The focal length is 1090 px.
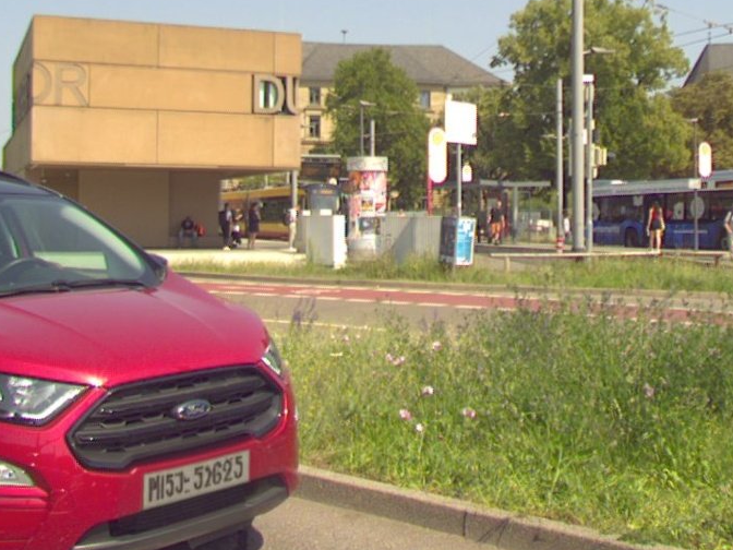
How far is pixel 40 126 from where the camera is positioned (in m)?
34.9

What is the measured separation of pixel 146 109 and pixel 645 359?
102 ft

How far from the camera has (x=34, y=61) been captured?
34.8 metres

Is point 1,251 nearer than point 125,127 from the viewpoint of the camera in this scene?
Yes

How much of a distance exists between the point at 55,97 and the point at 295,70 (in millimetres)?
8218

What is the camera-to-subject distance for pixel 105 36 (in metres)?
35.5

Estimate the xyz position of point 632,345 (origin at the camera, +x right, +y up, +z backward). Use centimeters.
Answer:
(174, -44, -720)

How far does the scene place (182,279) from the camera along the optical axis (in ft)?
15.6

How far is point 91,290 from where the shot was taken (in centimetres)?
414

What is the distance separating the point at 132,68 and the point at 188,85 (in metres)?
1.93

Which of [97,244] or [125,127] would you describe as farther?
[125,127]

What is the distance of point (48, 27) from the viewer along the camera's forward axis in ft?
114

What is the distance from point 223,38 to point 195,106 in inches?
97.9

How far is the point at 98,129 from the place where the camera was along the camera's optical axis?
35586 millimetres

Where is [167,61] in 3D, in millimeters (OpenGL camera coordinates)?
(-6737, 6986, -36272)

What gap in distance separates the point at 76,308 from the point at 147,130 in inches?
1301

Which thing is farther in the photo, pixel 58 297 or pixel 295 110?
pixel 295 110

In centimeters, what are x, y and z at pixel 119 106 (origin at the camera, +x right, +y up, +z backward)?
(-820, 544, -3578)

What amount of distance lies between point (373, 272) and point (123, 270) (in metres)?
16.0

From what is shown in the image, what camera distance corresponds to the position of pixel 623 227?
45.1m

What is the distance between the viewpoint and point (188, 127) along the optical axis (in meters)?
36.6

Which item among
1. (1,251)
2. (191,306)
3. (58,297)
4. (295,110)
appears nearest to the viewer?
(58,297)

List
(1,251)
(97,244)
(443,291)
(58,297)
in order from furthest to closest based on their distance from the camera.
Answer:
(443,291) > (1,251) > (97,244) > (58,297)
